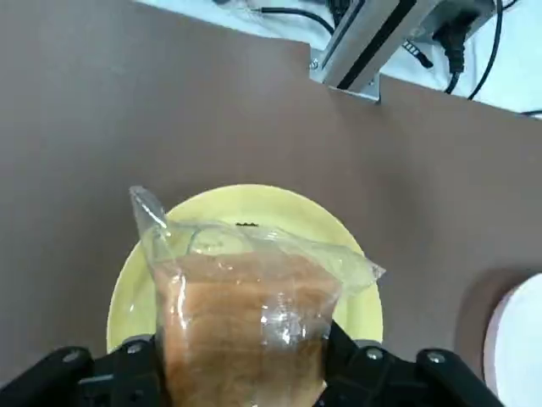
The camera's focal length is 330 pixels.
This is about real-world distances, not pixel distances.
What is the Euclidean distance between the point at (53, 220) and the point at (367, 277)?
roughly 0.207 meters

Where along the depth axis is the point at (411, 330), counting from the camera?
roughly 0.265 meters

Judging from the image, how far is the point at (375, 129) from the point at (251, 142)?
roughly 0.122 meters

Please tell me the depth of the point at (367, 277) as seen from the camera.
roughly 0.179 meters

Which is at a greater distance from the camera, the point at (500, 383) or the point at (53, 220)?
the point at (500, 383)

